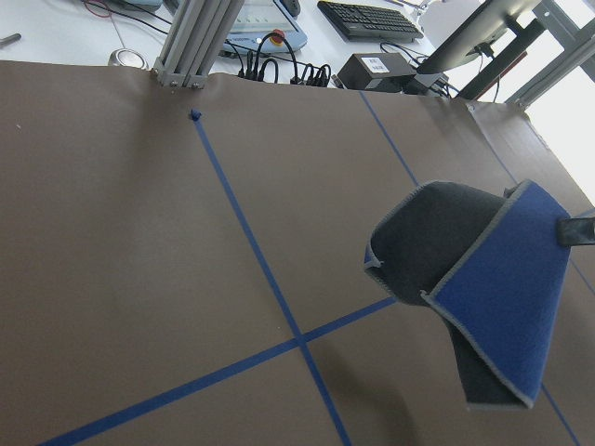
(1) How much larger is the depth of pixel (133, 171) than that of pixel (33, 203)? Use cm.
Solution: 7.8
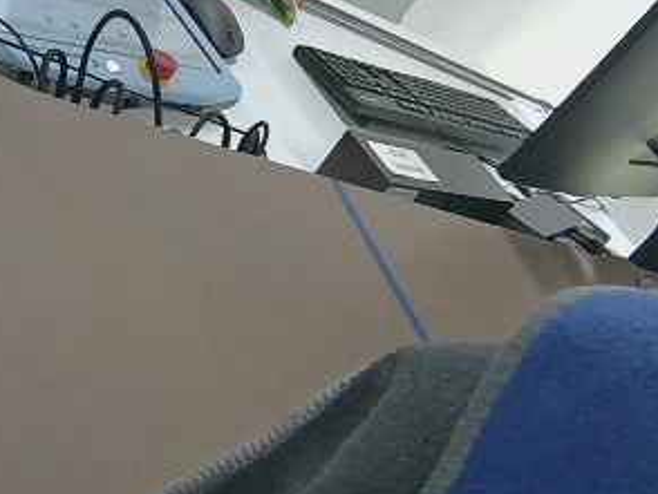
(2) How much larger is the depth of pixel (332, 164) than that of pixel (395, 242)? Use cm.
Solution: 22.9
